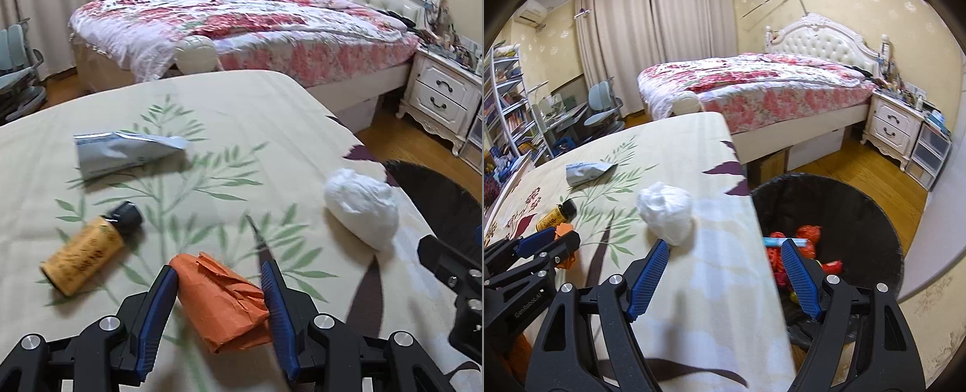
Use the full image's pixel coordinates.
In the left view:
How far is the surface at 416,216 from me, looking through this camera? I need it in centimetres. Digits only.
19.9
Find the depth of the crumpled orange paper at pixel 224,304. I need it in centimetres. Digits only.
10.5
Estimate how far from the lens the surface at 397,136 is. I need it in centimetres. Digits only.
148.9
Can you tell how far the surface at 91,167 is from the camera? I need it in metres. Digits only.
0.188
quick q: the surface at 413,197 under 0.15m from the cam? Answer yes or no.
no
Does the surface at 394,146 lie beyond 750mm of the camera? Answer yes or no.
yes
